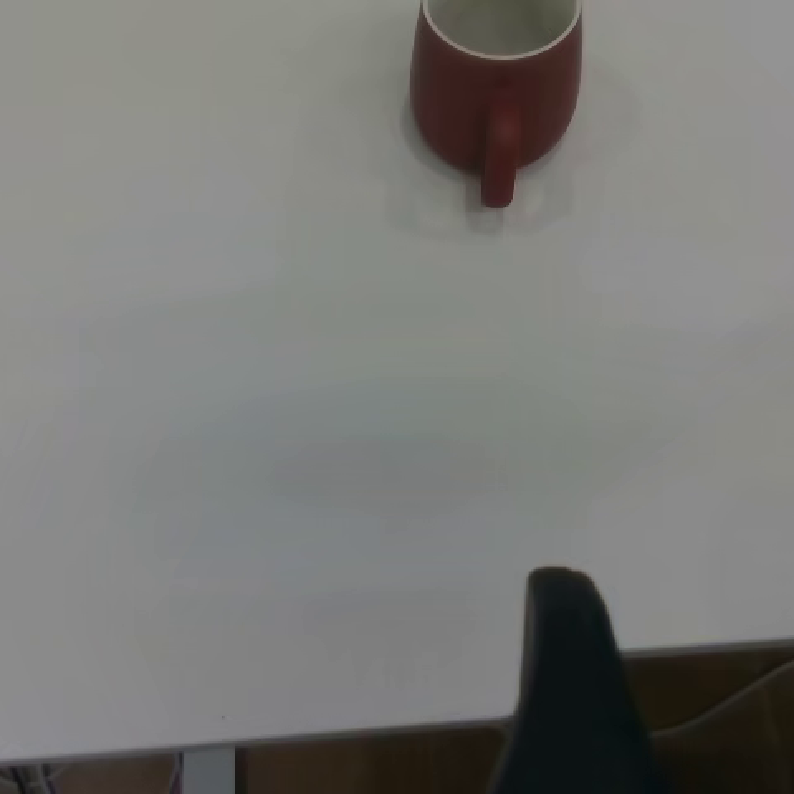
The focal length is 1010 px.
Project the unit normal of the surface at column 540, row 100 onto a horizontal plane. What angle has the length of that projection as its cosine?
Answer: 6°.
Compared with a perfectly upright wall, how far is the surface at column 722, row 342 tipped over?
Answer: 90°.
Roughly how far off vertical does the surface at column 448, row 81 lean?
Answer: 5°.
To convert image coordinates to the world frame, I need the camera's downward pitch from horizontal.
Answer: 65°.
